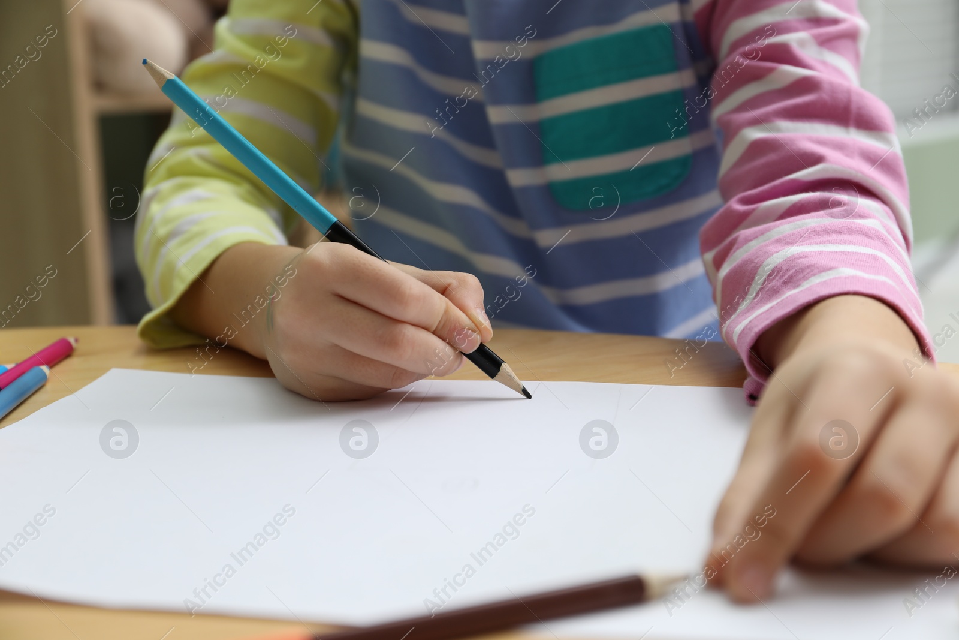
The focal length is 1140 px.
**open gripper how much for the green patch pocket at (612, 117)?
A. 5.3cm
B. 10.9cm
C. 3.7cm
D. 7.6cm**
D

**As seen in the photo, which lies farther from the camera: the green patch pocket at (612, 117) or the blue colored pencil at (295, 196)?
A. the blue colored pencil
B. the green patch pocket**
B

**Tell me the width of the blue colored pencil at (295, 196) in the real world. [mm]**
7mm

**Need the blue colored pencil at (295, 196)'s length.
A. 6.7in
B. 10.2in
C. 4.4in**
A

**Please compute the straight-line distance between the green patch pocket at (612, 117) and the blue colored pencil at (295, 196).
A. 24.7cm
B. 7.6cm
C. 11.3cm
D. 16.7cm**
D

